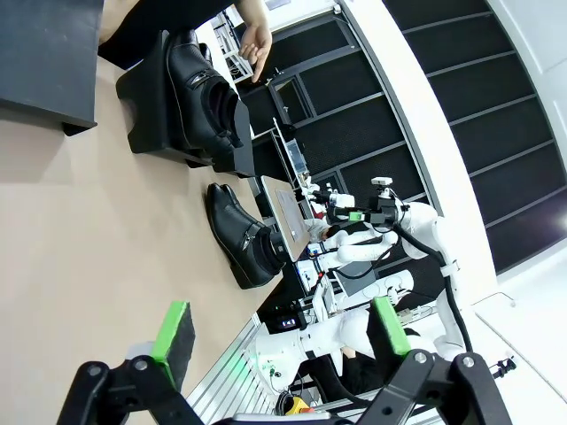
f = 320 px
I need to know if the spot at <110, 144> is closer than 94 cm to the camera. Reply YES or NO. YES
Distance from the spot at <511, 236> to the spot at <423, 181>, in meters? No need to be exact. That's roughly 1.64 m.
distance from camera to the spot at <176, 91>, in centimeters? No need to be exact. 52 cm, roughly.
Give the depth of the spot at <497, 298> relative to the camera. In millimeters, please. Approximately 3705 mm.
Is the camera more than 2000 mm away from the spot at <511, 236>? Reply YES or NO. YES
